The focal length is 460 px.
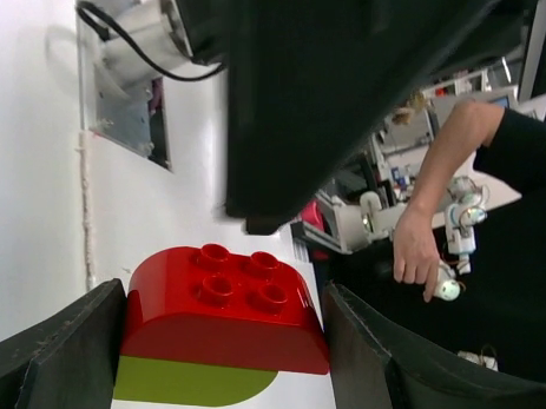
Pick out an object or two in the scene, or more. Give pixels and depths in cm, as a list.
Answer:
- red brick [223, 312]: 12.5 cm

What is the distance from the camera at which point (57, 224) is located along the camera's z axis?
342 mm

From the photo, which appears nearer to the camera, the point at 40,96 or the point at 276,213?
the point at 276,213

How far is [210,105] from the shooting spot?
2.153 ft

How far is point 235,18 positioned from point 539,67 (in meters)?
4.275

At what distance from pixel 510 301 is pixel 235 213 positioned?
919 mm

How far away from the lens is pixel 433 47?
0.254ft

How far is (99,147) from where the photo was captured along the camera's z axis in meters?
0.410

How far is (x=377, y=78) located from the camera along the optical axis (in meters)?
0.077

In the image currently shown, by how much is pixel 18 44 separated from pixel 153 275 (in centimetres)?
31.0

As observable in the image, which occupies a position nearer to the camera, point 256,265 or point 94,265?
point 256,265

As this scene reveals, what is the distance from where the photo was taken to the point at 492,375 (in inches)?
2.93

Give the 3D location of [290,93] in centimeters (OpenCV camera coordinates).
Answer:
(0.3, -1.8, 7.7)

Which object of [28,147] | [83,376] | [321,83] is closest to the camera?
[321,83]

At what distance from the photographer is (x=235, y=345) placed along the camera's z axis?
0.130 metres

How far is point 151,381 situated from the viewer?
0.133 m

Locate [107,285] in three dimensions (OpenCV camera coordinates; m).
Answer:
(-0.050, 0.025, 0.136)
